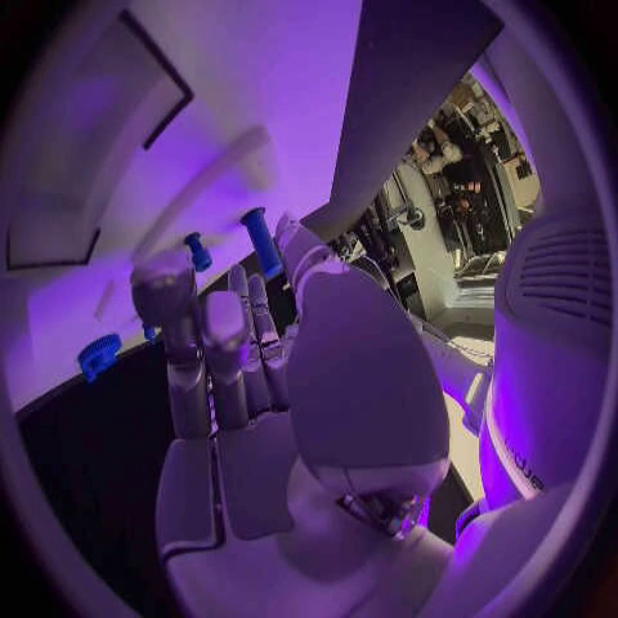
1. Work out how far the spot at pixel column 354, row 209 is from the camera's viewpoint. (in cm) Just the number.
36.1
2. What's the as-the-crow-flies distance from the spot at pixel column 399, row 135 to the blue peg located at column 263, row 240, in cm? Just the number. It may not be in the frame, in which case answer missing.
17.0
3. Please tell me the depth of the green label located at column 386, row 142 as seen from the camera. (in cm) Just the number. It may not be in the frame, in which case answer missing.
missing
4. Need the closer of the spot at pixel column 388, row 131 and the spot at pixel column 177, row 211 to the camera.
spot at pixel column 177, row 211
